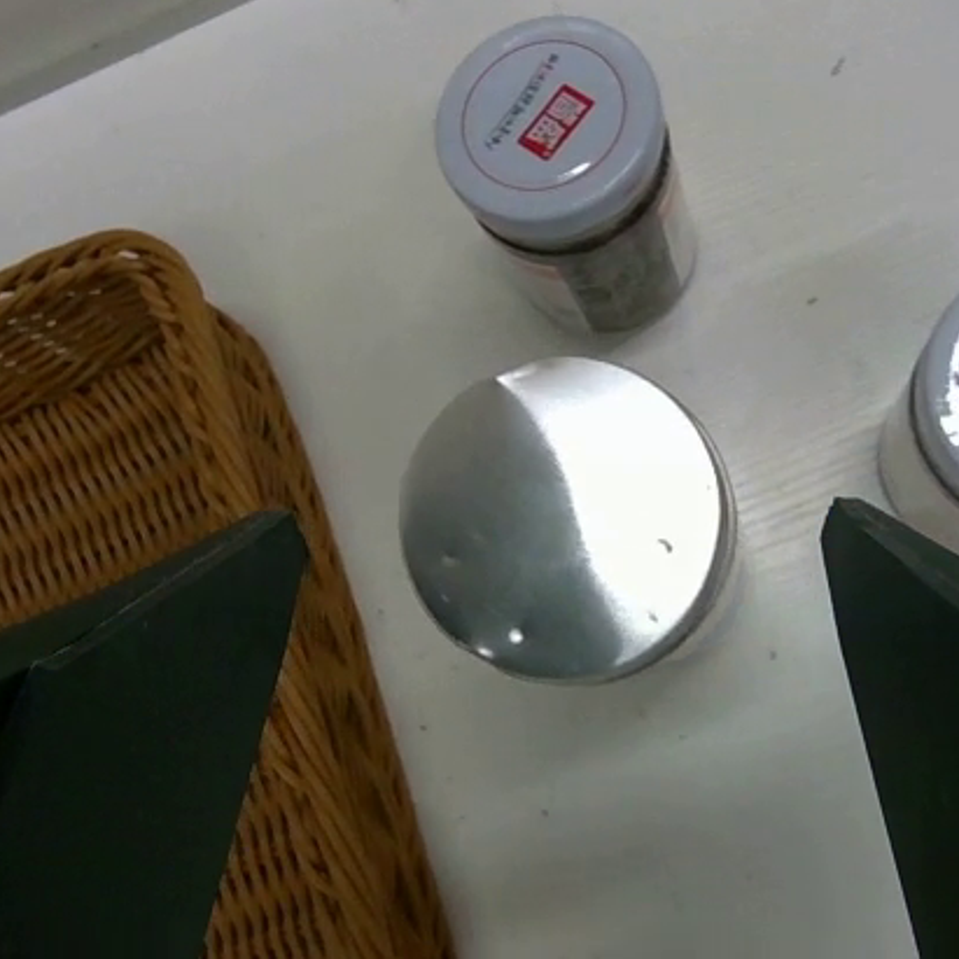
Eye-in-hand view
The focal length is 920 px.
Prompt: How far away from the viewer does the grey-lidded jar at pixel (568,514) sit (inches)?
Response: 6.2 inches.

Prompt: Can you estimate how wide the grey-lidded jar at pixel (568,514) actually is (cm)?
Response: 5.7 centimetres.

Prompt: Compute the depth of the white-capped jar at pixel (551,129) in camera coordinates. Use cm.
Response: 23.9 centimetres.

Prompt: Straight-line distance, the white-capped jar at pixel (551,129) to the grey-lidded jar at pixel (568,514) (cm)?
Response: 12.2 centimetres.

